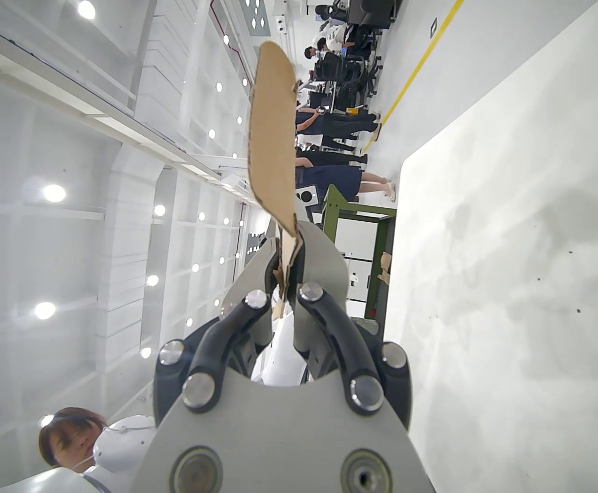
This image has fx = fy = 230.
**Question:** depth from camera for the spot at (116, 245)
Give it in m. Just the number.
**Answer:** 3.636

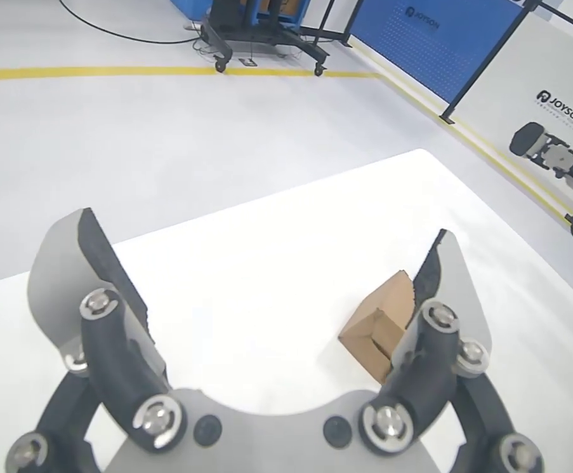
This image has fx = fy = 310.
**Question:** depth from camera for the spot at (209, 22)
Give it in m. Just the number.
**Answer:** 1.945

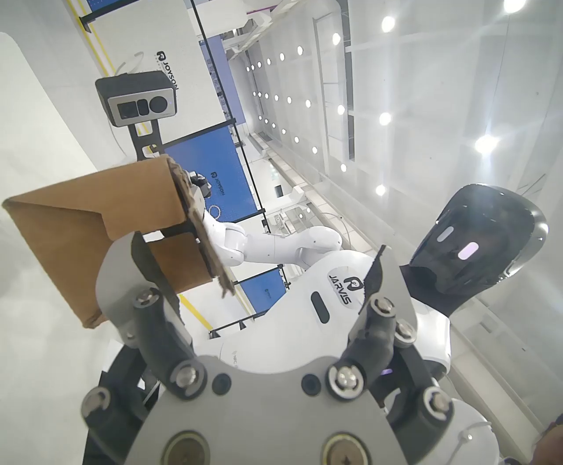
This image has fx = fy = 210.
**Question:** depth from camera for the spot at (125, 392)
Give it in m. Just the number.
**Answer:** 0.065

